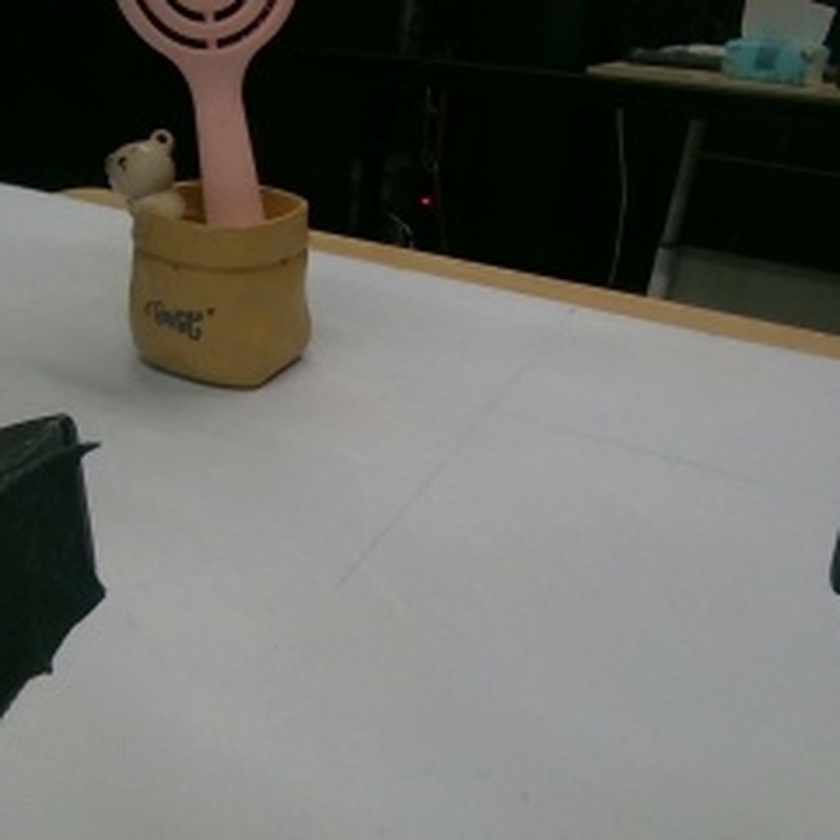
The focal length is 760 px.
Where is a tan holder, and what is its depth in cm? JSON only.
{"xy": [222, 320], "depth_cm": 32.5}
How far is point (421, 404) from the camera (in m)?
0.342
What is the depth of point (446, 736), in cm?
19.2
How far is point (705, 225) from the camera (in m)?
1.601
